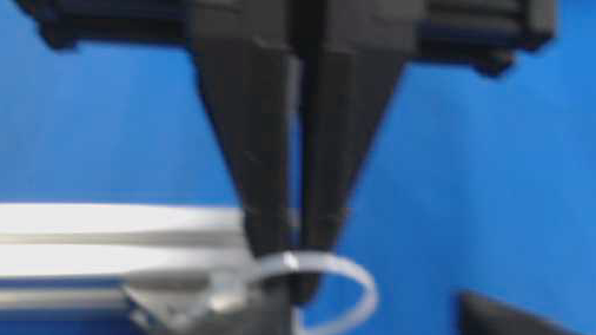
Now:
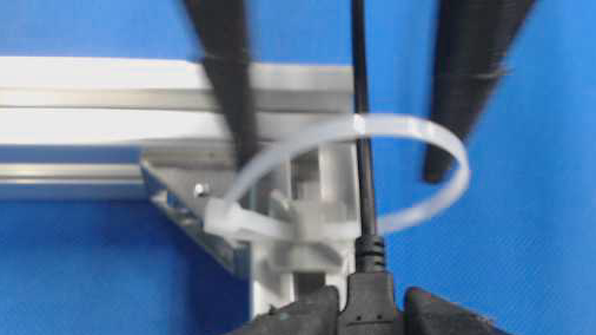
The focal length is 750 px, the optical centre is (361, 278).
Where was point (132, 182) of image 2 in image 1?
[116, 304]
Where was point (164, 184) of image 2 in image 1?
[142, 306]
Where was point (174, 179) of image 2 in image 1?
[151, 301]
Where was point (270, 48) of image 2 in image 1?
[234, 194]
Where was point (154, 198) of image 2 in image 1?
[133, 317]
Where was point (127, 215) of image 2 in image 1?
[109, 332]
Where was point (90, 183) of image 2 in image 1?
[79, 305]
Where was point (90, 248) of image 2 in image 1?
out of view
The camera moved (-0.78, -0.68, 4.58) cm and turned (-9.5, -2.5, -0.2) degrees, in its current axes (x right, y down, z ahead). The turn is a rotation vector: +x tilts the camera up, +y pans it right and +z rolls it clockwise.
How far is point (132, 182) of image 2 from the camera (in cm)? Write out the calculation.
Same point in image 1: (116, 304)
Lens distortion: small
With the camera's turn undone = (116, 304) rotated by (9.5, 2.5, 0.2) degrees = (150, 179)
Shift in x = 150 - 132 = 18 px
Pixels from centre = 150 - 361 = -211 px
Depth = (focal length * move right - pixels from centre * move ahead) / shift = (750 * (-0.78) - (-211) * 4.58) / 18 = (-585 - (-966.38)) / 18 = 381.38 / 18 = 21.2 cm
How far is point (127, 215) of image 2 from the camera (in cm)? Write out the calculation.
Same point in image 1: (109, 332)
Lens distortion: small
With the camera's turn undone = (109, 332) rotated by (9.5, 2.5, 0.2) degrees = (145, 207)
Shift in x = 145 - 127 = 18 px
Pixels from centre = 145 - 361 = -216 px
Depth = (focal length * move right - pixels from centre * move ahead) / shift = (750 * (-0.78) - (-216) * 4.58) / 18 = (-585 - (-989.28)) / 18 = 404.28 / 18 = 22.5 cm
